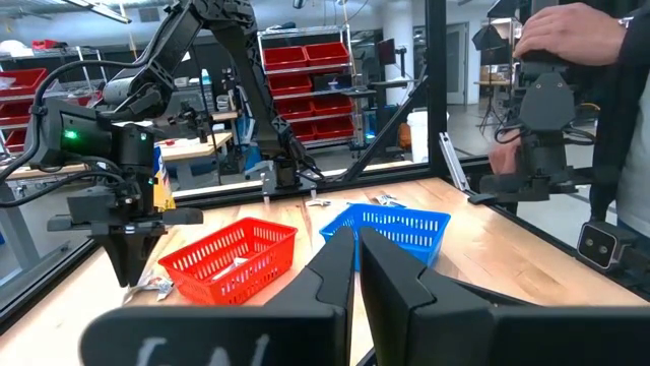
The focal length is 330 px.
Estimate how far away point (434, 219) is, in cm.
46.1
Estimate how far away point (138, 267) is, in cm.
42.1
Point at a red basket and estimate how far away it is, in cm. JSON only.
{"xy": [256, 239], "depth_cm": 51.1}
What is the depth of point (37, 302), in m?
0.466
